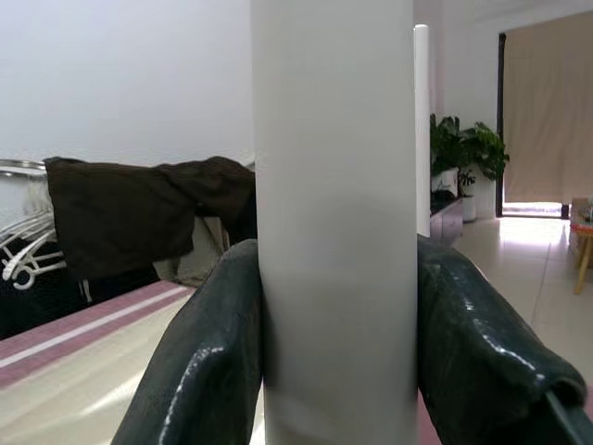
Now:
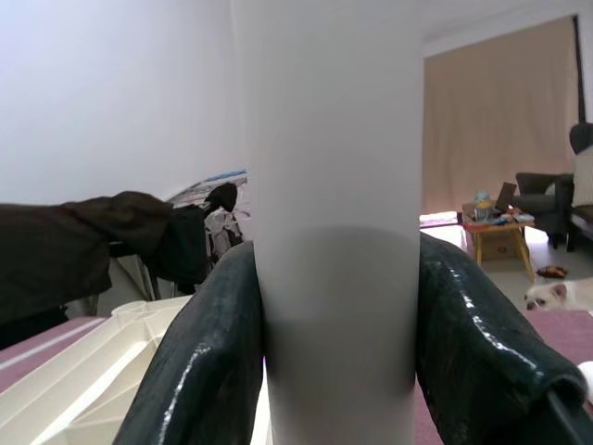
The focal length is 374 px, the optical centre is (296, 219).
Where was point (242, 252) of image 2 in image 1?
on the gripper
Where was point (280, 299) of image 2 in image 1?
moved
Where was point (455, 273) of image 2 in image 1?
on the gripper
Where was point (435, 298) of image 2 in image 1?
on the gripper
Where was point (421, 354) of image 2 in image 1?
on the gripper
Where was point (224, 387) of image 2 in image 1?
on the gripper
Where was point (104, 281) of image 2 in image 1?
[186, 244]
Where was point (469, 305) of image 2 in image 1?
on the gripper
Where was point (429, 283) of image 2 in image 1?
on the gripper
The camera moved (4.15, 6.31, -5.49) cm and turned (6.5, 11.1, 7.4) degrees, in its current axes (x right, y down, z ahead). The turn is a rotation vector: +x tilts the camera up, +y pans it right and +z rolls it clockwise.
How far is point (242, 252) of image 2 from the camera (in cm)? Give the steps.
Match in image 1: it moves with the camera, so can't triangulate
Estimated depth ≈ 7.9 cm
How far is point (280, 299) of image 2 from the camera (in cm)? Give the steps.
Match in image 1: it moved, so can't triangulate
Estimated depth ≈ 7.0 cm
